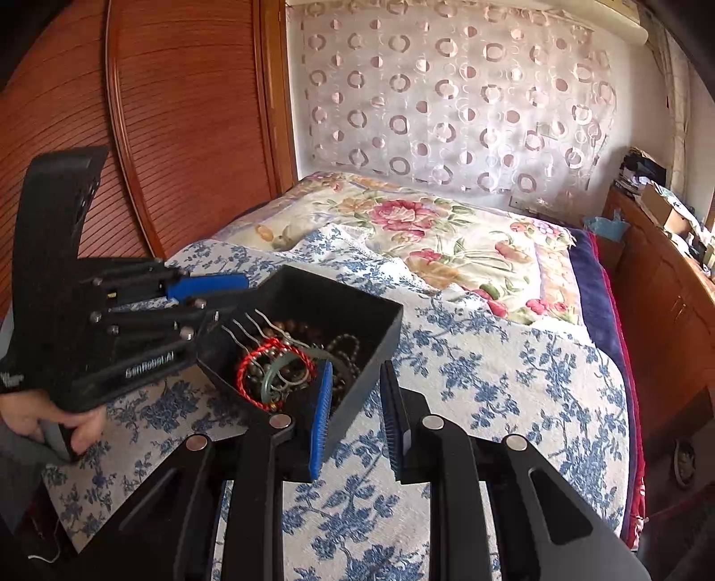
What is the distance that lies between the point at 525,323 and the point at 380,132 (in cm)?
172.5

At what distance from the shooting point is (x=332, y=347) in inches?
9.99

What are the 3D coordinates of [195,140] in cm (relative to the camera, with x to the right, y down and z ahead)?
(-59.6, -59.9, 76.7)

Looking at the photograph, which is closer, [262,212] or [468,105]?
[262,212]

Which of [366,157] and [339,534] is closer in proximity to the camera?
[339,534]

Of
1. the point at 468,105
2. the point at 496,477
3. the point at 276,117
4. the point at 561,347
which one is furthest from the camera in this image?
the point at 276,117

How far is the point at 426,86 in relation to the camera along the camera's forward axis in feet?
4.529

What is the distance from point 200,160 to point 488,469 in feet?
3.777

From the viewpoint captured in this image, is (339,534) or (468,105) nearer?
(339,534)

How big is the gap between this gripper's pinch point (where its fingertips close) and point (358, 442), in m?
0.095

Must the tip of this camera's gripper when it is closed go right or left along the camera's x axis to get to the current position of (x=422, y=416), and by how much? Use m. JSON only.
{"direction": "right", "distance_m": 0.021}

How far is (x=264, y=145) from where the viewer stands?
3.628 feet

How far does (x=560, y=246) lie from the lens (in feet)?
2.978

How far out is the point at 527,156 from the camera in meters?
1.396

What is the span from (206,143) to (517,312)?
1.209 meters

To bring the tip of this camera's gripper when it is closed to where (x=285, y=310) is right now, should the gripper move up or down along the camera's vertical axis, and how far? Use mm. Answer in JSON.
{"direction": "up", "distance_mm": 28}

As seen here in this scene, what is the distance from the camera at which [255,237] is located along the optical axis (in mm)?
864

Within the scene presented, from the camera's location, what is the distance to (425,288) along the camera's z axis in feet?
2.370

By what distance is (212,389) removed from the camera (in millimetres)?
225

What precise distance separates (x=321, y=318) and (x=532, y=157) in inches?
75.61

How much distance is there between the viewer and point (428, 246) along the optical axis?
908 millimetres

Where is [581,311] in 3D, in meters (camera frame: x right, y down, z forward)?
(0.706, 0.031, 0.647)

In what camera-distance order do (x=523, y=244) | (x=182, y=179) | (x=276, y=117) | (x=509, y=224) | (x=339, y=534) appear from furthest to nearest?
(x=276, y=117) > (x=509, y=224) > (x=523, y=244) > (x=182, y=179) > (x=339, y=534)

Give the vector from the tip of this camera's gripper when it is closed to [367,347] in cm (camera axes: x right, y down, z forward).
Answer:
(1.0, 0.6, 12.3)

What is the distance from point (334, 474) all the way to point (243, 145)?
1.248 meters

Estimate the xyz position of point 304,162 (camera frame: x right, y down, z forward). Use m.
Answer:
(-0.438, -1.190, 2.118)

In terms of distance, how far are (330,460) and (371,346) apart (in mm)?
110
